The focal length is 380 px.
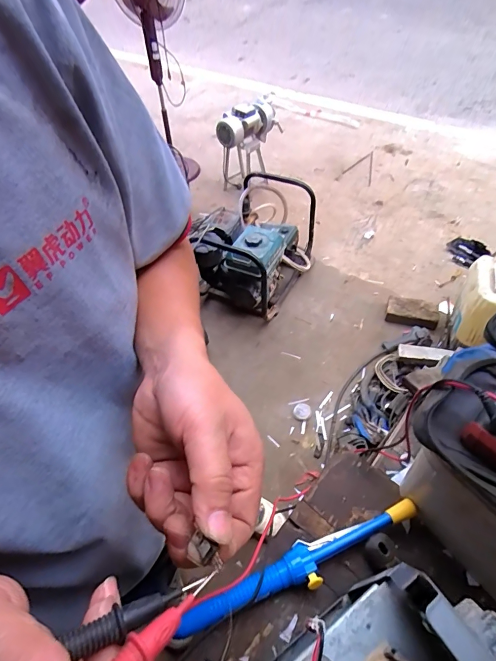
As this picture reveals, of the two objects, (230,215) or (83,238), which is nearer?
(83,238)

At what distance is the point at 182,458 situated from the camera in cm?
23.8

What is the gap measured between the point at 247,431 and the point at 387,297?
145.8 cm

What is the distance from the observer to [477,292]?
3.908 feet

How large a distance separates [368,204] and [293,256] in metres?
0.90

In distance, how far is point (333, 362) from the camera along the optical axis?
1.47 metres

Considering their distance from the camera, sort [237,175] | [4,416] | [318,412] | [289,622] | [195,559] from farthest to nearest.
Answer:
[237,175], [318,412], [289,622], [4,416], [195,559]

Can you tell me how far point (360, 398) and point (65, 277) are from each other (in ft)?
4.09

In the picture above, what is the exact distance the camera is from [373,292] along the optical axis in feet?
5.34

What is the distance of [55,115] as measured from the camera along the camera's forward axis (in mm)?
204

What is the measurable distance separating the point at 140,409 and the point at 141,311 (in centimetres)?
9.0

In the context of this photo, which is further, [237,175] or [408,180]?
[408,180]

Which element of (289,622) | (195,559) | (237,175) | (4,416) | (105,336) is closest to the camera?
(195,559)

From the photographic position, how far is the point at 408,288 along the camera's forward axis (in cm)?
182.2

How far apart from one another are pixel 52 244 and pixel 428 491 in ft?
1.38

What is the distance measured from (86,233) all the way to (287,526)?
40.9 cm

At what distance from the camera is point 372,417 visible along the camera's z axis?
125.8 cm

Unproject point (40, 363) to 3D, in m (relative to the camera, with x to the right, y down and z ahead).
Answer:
(-0.126, 0.020, 0.230)

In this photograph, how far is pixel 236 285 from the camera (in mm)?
1428

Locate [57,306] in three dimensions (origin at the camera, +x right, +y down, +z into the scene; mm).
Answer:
(-112, -14, 223)

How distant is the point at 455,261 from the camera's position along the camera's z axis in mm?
1915

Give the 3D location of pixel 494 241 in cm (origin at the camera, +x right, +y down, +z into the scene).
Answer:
(133.8, -48.2, 205.2)

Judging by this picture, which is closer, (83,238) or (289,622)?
(83,238)
